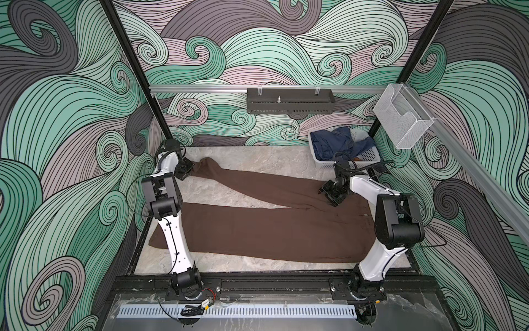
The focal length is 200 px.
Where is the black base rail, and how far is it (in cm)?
(361, 283), 64.9 cm
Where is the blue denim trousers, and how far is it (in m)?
(336, 144), 1.148 m
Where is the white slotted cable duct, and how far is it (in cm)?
(158, 310), 70.4 cm
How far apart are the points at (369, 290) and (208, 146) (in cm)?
106.3
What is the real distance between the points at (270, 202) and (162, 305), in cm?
57.6
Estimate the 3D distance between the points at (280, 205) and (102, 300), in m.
0.763
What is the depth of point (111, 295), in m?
0.737
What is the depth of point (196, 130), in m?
1.192
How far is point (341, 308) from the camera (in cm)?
71.5
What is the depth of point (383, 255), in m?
0.547
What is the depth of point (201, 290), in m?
0.731
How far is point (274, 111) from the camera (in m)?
1.070
